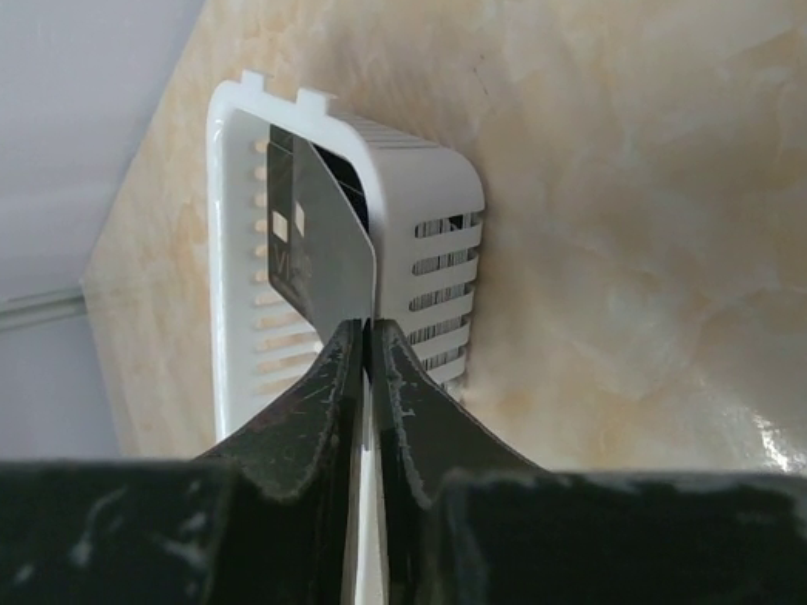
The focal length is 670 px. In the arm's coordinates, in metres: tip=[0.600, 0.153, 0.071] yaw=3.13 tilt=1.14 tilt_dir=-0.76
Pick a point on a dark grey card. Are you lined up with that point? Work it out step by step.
Dark grey card: pixel (317, 233)
Where the gripper would land if lowered vertically: (516, 301)
Gap right in the picture ≈ -0.053 m
Gap up in the picture ≈ 0.012 m
Picture right, in the arm's axes = (cos(yaw), sin(yaw)) = (cos(3.13), sin(3.13)) = (-1.000, 0.012)
Picture up, in the arm's axes = (-sin(yaw), cos(yaw)) = (-0.012, -1.000)
Move = gap right × picture right + gap up × picture up = -0.053 × (-1.000, 0.012) + 0.012 × (-0.012, -1.000) = (0.053, -0.013) m
Goal = tip + move = (0.600, 0.153) + (0.053, -0.013) = (0.653, 0.140) m
Distance to move = √(0.053² + (-0.013)²) = 0.055 m
Lined up (within 0.02 m)? 0.055 ≥ 0.02, so no
